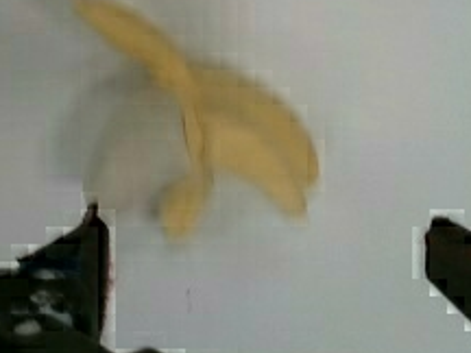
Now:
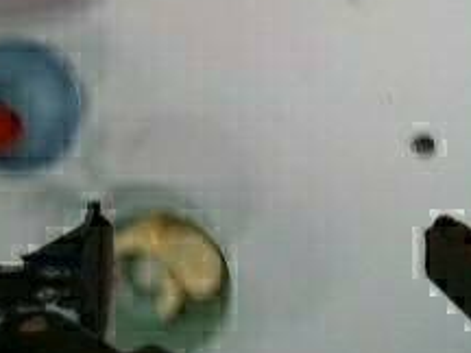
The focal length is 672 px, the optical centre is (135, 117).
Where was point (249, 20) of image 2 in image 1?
out of view
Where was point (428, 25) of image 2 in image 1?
out of view
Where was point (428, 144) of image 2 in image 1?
out of view
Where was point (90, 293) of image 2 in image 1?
on the gripper
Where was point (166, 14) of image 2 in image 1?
out of view
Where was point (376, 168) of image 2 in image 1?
out of view
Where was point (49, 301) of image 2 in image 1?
on the gripper
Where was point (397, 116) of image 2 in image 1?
out of view
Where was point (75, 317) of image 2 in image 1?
on the gripper
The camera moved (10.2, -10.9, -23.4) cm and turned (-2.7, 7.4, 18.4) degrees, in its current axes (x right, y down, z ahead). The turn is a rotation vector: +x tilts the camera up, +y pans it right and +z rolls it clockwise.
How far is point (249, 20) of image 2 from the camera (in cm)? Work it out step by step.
In image 1: out of view, so can't triangulate
Estimated depth ≈ 56.7 cm
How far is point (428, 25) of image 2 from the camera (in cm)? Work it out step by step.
In image 1: out of view, so can't triangulate
Estimated depth ≈ 56.7 cm
